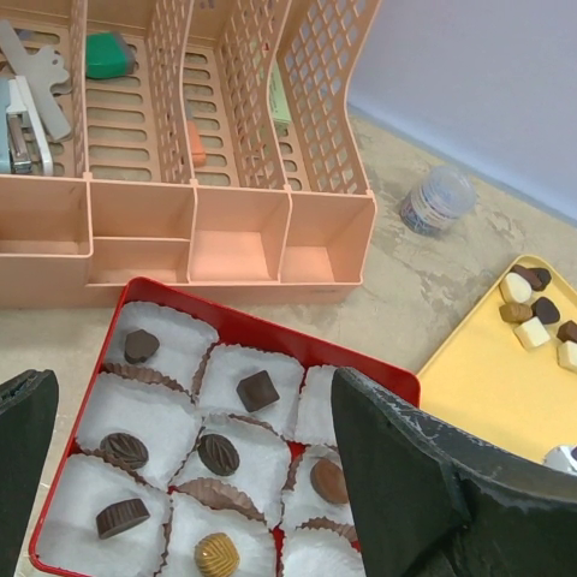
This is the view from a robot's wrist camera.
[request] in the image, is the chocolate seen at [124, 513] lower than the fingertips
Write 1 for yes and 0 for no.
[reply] 1
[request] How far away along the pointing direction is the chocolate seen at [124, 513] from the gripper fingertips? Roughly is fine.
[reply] 4 centimeters
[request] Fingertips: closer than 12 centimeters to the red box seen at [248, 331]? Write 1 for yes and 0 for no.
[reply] 0
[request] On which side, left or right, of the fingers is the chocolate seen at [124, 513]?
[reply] Left
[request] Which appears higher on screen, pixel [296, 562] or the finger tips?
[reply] The finger tips
